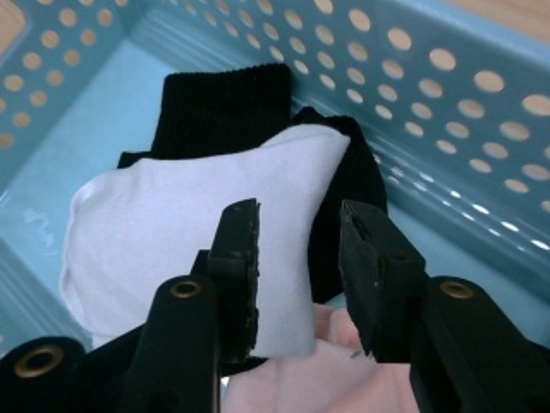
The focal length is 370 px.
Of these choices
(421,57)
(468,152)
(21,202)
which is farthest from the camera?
(21,202)

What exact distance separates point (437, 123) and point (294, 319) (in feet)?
0.301

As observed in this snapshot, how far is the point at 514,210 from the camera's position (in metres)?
0.159

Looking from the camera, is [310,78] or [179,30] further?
[179,30]

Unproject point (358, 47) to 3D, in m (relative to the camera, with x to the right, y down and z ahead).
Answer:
(0.030, -0.058, 0.137)

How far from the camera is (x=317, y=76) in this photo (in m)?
0.174

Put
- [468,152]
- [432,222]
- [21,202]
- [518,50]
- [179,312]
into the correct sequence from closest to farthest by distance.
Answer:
[179,312], [518,50], [468,152], [432,222], [21,202]

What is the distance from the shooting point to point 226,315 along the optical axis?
2.99 inches

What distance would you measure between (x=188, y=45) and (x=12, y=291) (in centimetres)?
17.0

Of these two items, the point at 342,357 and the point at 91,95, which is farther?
the point at 91,95

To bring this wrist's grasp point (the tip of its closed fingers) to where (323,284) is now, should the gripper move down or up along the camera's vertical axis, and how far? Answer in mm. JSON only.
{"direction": "down", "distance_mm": 26}

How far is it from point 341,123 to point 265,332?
94 mm

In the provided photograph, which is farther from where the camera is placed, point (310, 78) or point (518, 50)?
point (310, 78)

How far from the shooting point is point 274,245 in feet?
0.457

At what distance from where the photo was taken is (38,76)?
0.197 meters

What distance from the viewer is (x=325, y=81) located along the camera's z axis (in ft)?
0.564

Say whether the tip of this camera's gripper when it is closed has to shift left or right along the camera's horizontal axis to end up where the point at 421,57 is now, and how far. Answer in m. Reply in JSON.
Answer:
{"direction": "right", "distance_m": 0.041}

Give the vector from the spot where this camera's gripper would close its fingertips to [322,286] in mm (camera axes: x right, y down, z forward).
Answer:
(13, 27, 42)

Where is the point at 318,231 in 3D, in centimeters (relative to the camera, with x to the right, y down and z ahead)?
(1.8, 1.0, 15.5)

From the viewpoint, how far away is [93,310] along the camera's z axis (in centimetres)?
17.1

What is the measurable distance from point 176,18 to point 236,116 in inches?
3.33

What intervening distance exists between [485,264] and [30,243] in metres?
0.234

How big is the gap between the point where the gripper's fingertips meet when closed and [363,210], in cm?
2.4

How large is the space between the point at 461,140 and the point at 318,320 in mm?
90

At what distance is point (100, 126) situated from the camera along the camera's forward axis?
0.708 feet

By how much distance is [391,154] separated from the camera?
0.179m

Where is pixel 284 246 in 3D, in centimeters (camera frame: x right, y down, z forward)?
(0.3, 1.5, 13.8)
